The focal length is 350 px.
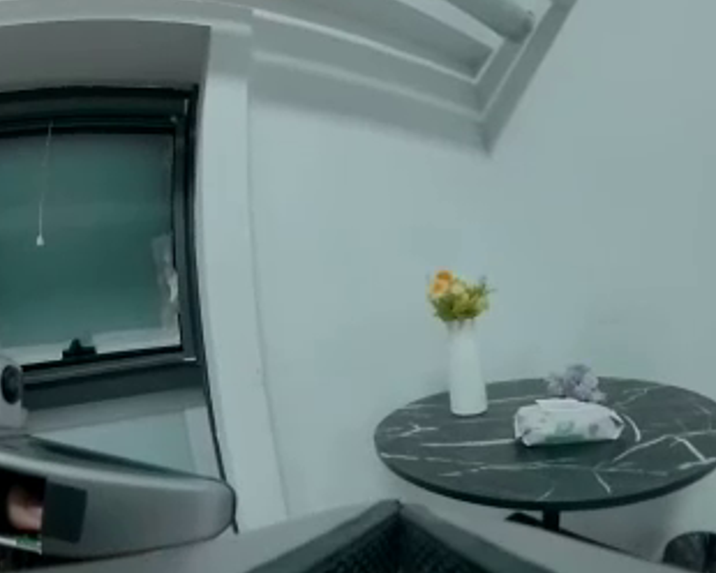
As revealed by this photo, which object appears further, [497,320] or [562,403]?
[497,320]

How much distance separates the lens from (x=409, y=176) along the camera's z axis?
113.8 cm

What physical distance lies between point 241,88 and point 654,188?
115.4 centimetres

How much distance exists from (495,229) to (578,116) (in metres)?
0.516

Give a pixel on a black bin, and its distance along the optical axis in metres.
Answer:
(703, 555), 0.506 metres

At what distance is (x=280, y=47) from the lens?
99.5cm

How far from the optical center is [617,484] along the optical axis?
340 millimetres

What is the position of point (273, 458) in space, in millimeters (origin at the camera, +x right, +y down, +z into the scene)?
(-211, 401, 768)

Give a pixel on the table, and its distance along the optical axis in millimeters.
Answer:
(680,444), 385 millimeters

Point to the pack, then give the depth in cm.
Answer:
(569, 421), 50.5 cm

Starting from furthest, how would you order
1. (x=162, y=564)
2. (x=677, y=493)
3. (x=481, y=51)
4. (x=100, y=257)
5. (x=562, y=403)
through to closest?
(x=481, y=51), (x=100, y=257), (x=677, y=493), (x=562, y=403), (x=162, y=564)

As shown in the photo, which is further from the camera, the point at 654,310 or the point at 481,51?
the point at 481,51

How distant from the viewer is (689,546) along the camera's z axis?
1.756ft

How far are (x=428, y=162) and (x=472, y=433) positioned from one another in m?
0.914

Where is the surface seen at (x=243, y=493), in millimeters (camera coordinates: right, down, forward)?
(-279, 467, 718)

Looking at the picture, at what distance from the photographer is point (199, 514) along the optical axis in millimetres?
126

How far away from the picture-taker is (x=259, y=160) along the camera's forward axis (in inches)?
36.13

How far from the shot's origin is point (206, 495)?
0.131 m

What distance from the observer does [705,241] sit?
2.132 feet

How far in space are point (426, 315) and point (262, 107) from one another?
2.537 ft
